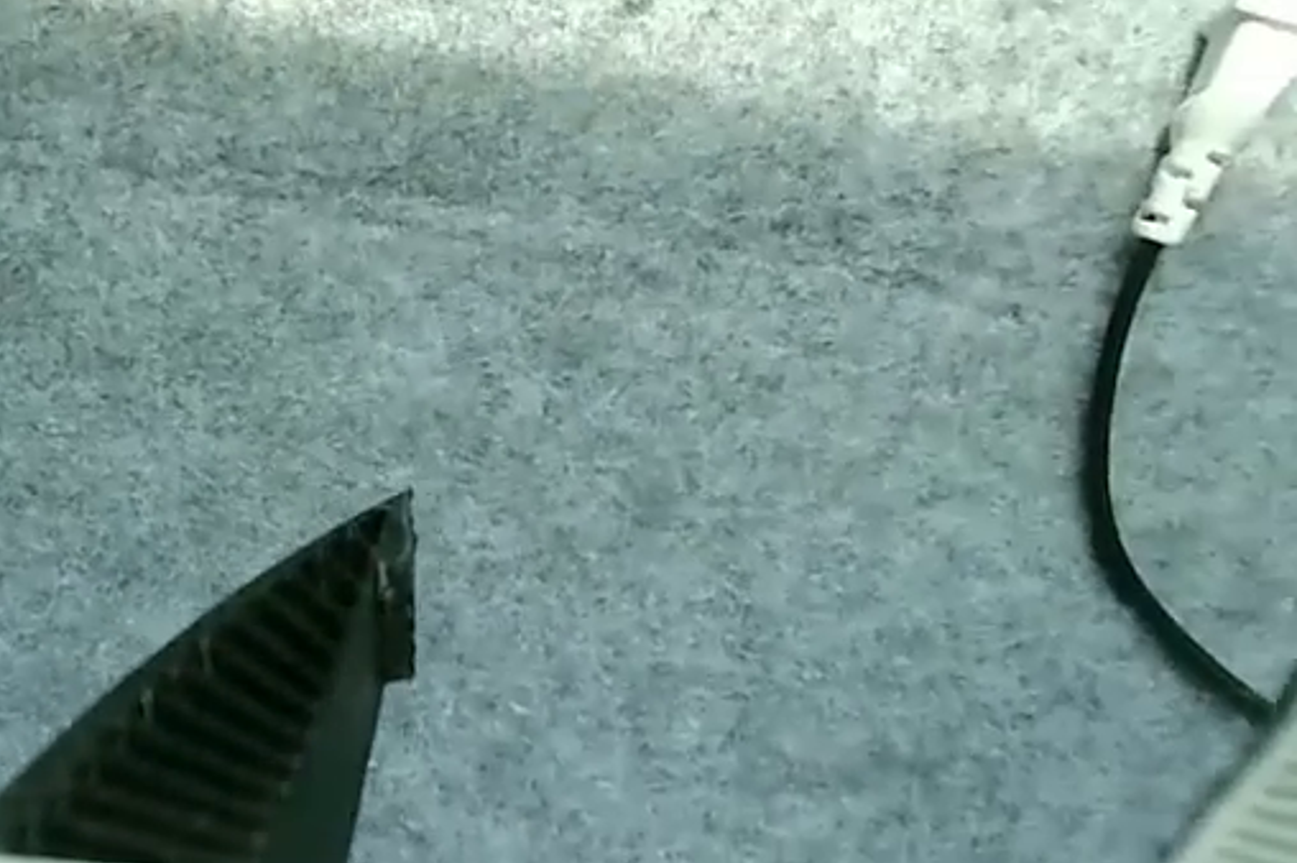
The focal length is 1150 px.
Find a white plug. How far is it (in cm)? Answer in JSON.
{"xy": [1249, 65], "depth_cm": 18.6}
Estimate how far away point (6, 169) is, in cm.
21.2
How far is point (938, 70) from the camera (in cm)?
19.2
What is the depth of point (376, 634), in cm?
11.8
